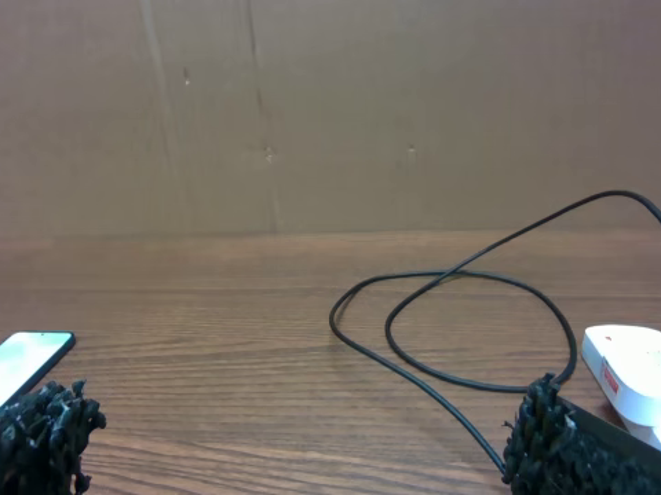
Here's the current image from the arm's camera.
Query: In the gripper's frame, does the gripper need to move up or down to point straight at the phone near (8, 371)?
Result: down
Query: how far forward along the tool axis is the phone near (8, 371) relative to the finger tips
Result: approx. 9.8 inches
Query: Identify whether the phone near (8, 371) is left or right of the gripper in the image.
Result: left
